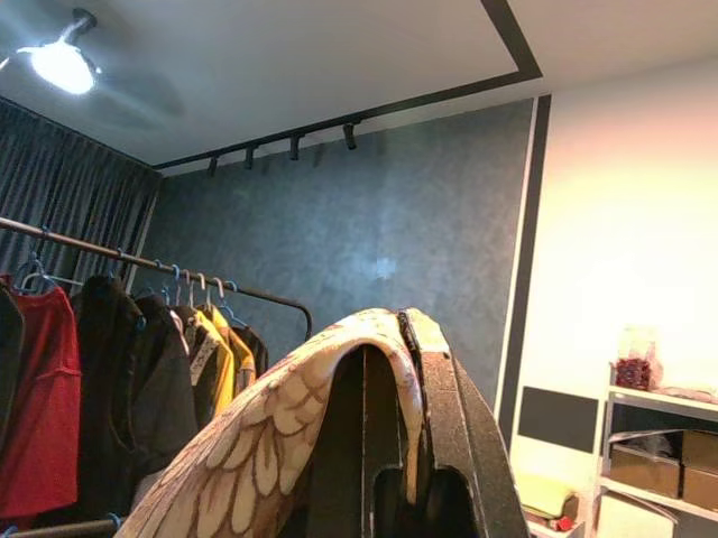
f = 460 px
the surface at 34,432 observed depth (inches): 27.0
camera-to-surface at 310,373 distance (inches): 3.0
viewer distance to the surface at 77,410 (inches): 28.3
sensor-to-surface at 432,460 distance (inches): 2.6
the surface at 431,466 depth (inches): 2.6
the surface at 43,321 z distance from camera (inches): 29.0
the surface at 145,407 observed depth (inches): 31.3
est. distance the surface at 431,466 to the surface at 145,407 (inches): 33.9
